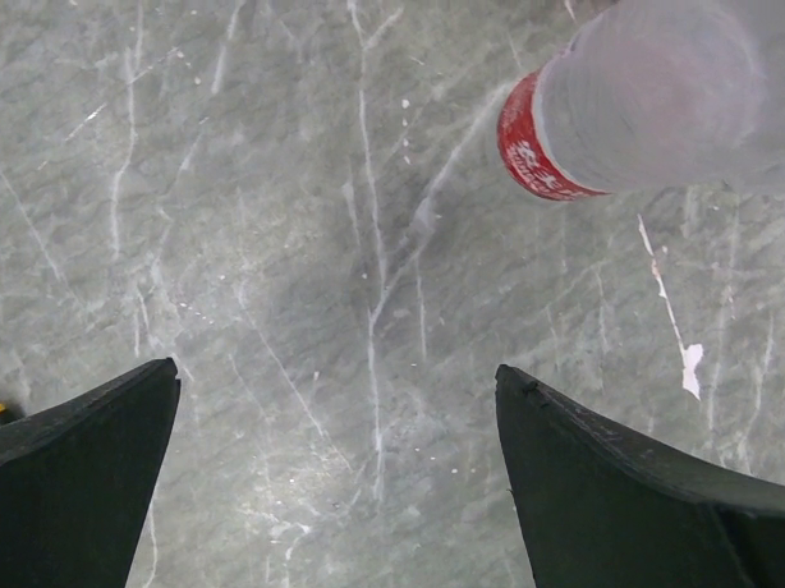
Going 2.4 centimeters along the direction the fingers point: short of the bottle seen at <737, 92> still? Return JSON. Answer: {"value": true}
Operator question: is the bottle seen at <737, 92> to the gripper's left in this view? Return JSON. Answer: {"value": false}
